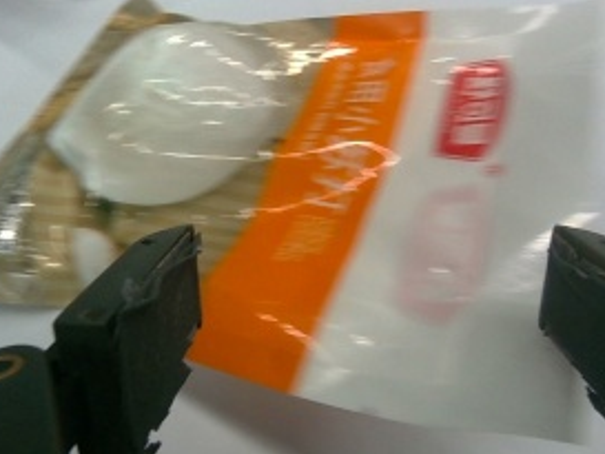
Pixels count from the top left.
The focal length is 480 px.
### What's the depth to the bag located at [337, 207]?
Roughly 15.5 centimetres

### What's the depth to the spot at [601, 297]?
Roughly 7.6 centimetres

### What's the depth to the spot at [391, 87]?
Roughly 17.8 centimetres

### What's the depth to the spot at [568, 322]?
Roughly 8.6 centimetres

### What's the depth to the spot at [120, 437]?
Roughly 6.9 centimetres

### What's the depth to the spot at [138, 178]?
Roughly 17.1 centimetres

